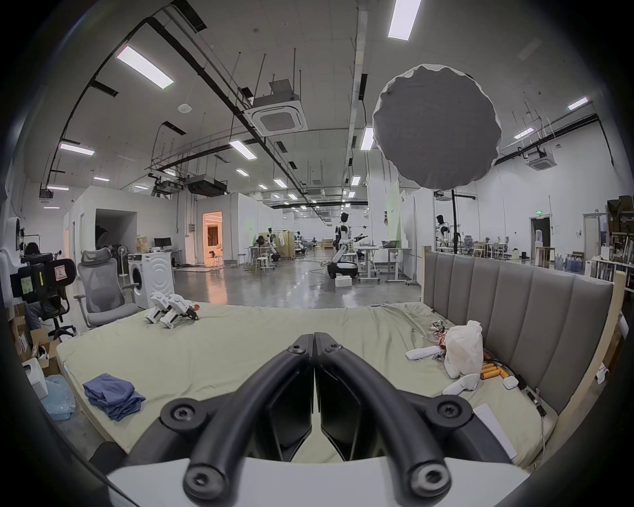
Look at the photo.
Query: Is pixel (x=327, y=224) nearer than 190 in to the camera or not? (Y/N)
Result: N
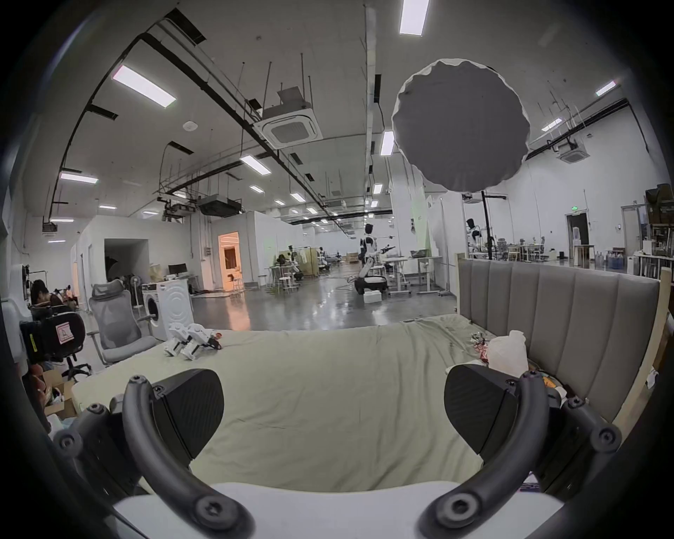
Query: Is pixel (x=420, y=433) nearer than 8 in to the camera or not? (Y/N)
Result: N
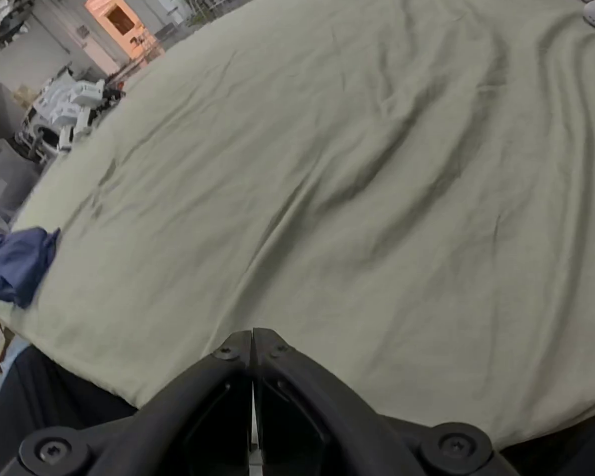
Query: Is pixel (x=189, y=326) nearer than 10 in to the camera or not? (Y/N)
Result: Y
